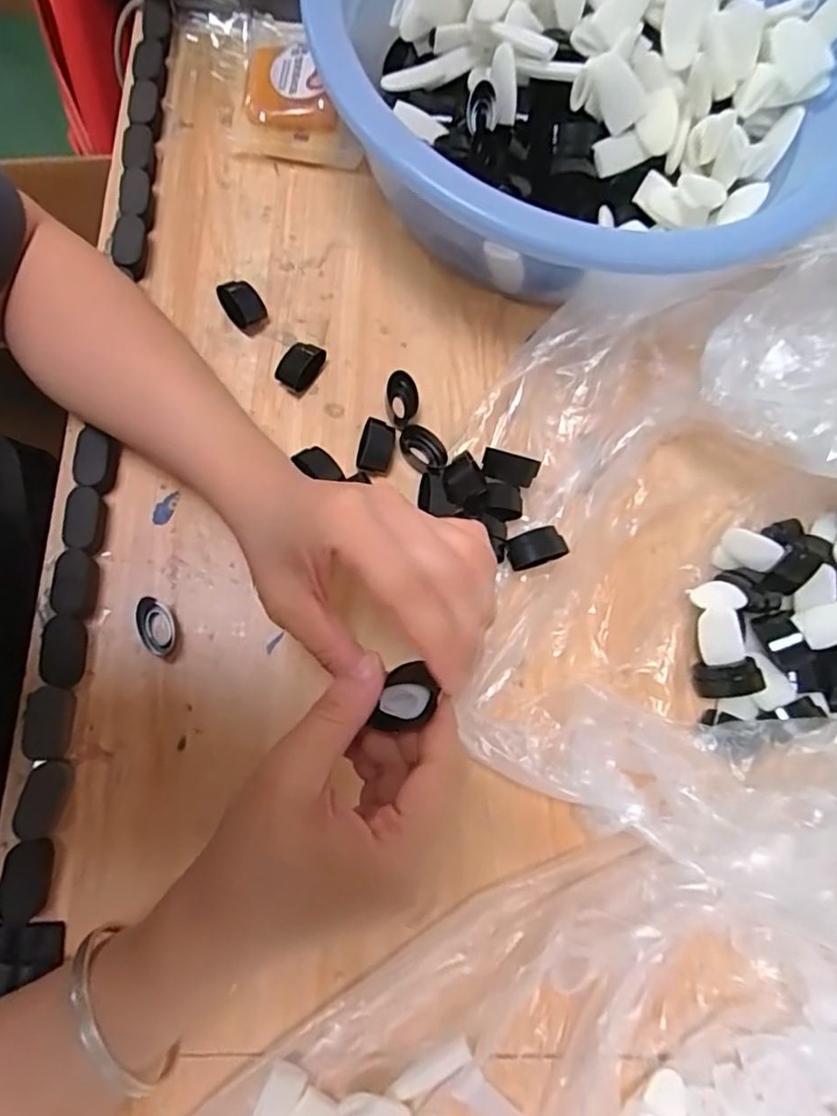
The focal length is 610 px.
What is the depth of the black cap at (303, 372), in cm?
38.7
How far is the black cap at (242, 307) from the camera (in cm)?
39.5
